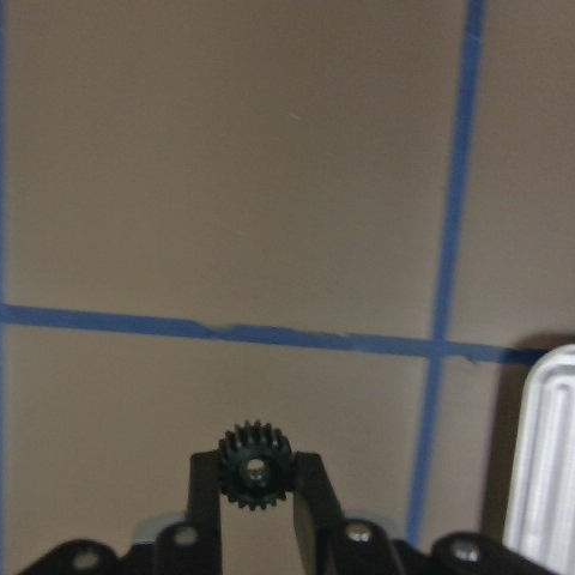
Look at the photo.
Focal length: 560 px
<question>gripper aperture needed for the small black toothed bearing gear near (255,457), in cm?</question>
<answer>Approx. 2 centimetres.</answer>
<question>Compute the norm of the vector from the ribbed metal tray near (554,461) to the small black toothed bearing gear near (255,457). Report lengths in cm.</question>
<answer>Approx. 27 centimetres.</answer>
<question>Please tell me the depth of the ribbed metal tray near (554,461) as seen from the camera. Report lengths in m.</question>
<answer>Approx. 0.33 metres.</answer>
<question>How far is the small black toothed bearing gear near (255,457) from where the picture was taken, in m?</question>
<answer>Approx. 0.15 metres.</answer>
